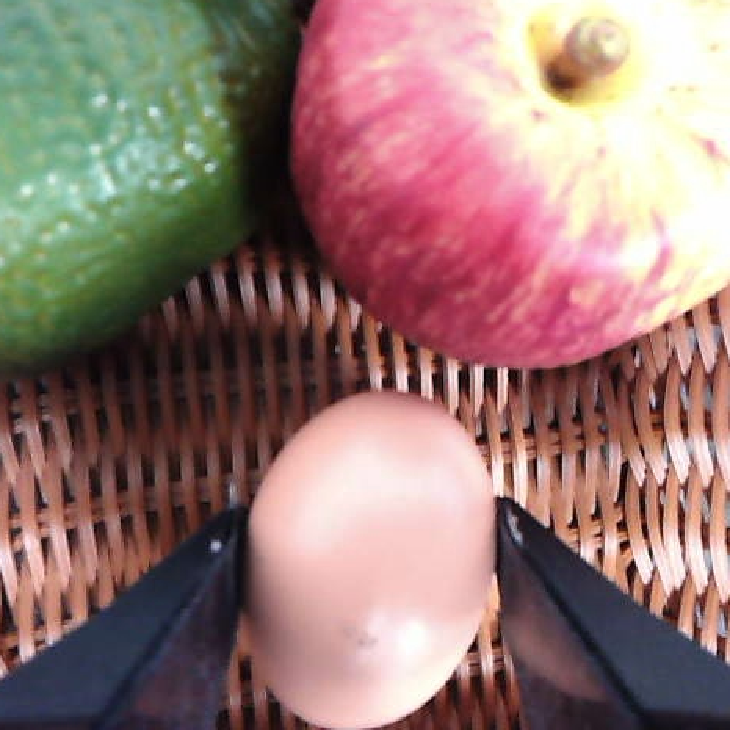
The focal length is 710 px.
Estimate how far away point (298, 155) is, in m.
0.095
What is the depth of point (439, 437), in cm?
11.2
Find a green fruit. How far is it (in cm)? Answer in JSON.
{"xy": [71, 138], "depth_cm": 9.0}
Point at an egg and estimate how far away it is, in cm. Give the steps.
Location: (372, 564)
Edges: (248, 551), (493, 571)
Size in pixels = sqrt((493 - 248)**2 + (571 - 551)**2) = 246 px
Real size ~ 3.8 cm
Depth = focal length * real size / size in pixels = 710 * 3.8 / 246 = 11.0 cm
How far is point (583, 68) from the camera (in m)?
0.078
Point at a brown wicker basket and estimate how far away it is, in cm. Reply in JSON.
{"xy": [688, 456], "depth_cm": 13.6}
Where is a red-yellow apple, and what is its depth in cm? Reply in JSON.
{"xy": [541, 165], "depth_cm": 7.8}
